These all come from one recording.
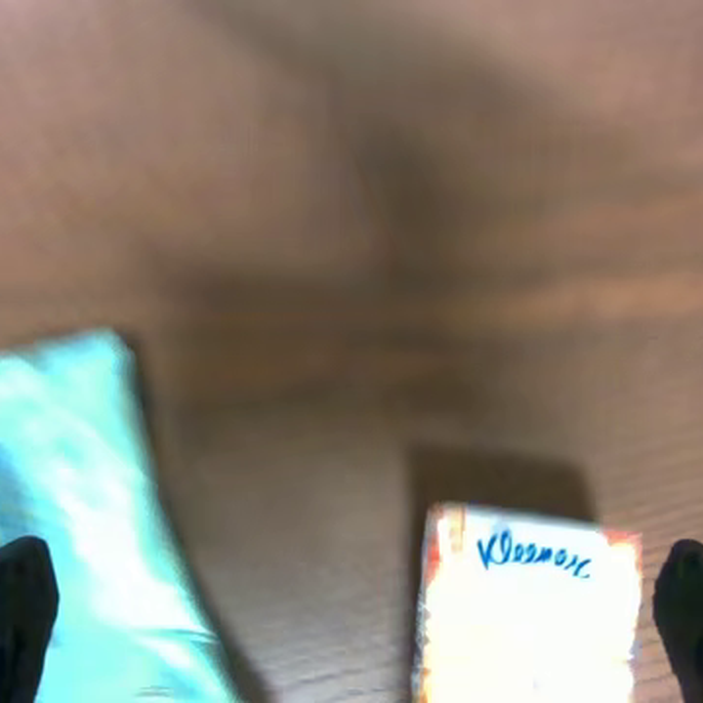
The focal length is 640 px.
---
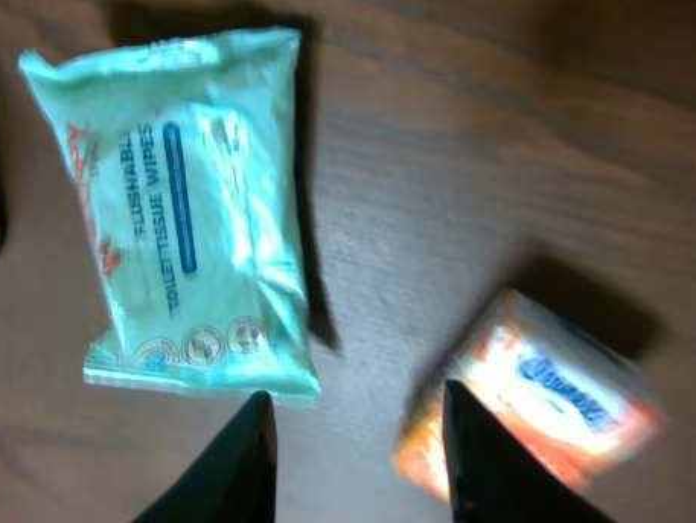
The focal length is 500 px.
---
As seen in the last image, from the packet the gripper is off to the right.
